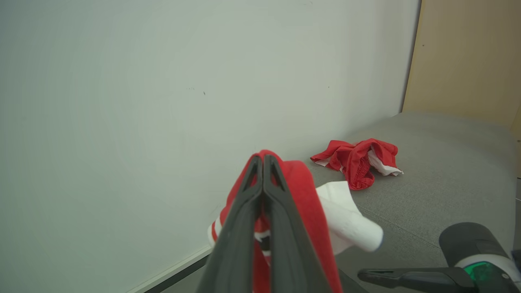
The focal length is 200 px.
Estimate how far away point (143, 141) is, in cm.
48.0
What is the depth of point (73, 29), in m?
0.35
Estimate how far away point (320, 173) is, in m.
0.61
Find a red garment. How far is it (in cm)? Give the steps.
Pixel: (348, 158)
Edges: (355, 143), (358, 189)
Span in the image = sqrt((358 - 355)**2 + (189 - 143)**2) = 46 px
True span ~ 12.0 cm
Depth = focal length * true span / span in the image = 200 * 12.0 / 46 = 52.2 cm
